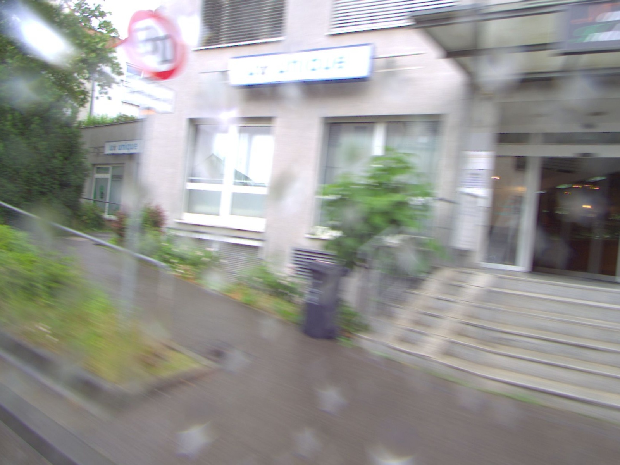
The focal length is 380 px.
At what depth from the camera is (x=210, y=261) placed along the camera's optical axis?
708 cm

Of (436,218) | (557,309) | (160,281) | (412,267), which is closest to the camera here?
(557,309)

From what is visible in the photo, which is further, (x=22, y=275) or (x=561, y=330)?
(x=561, y=330)

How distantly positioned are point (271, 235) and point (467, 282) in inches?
166

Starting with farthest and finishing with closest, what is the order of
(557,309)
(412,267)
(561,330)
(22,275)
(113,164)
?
(113,164), (412,267), (557,309), (561,330), (22,275)

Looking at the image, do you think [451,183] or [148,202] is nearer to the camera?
[451,183]

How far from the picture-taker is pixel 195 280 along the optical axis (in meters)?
6.80

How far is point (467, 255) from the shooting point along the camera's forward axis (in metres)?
6.50

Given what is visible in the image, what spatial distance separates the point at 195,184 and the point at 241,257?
222cm

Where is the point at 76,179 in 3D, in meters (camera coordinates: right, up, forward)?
(-5.98, 1.29, 9.94)

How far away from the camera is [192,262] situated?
711 cm

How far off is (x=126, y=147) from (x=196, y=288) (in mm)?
13570

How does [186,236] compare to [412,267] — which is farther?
[186,236]

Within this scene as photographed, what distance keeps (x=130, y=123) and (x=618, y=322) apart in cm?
1922

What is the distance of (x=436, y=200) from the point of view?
6.86m

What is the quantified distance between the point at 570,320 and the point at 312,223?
475 cm

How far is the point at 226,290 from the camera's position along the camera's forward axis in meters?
6.30

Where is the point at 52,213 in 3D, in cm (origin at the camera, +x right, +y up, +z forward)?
(-626, 44, 941)

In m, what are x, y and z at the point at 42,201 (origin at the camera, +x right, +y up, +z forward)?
(-6.34, 0.71, 9.20)

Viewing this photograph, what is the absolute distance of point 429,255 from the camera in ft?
18.5

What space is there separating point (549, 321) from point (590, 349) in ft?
1.52

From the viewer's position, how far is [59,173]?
372 inches

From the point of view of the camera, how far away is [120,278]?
592 cm
